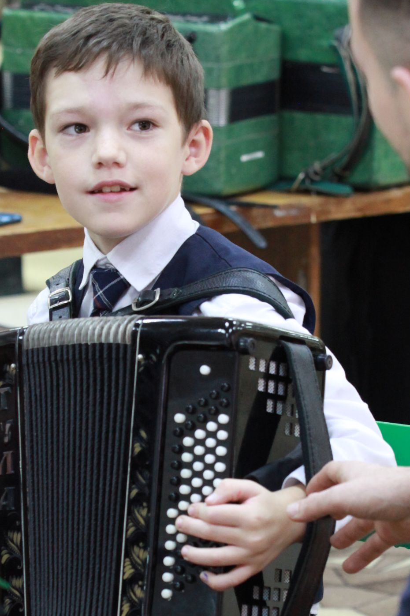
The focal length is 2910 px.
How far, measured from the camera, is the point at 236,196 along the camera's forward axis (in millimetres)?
5865

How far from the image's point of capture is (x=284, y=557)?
9.40 ft

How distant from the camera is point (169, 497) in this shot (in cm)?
282

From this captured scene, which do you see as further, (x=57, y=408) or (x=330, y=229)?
(x=330, y=229)

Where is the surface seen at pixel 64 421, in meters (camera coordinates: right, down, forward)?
(-0.14, 0.11, 2.93)

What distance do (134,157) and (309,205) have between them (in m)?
2.64

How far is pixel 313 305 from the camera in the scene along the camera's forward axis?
3.29 meters

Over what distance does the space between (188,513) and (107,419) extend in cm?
14

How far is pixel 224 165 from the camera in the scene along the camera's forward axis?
568 centimetres

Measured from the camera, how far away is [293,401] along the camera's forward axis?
2.88 metres

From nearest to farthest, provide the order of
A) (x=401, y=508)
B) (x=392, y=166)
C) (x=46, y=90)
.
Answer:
(x=401, y=508)
(x=46, y=90)
(x=392, y=166)

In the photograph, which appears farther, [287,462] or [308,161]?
[308,161]

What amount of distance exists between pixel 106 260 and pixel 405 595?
123 cm

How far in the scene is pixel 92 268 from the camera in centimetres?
328

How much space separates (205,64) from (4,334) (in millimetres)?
2704

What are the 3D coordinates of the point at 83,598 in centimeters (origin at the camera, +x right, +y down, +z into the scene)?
(-12, 29, 288)

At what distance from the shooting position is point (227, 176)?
5.73 m

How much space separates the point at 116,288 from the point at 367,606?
2310mm

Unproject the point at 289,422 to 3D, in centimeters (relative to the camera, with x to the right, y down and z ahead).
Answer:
(8, 11, 287)

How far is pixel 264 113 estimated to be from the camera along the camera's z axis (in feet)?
19.4

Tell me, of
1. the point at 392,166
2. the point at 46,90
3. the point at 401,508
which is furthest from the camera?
the point at 392,166

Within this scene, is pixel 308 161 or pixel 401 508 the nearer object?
pixel 401 508

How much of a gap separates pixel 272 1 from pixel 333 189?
400 mm
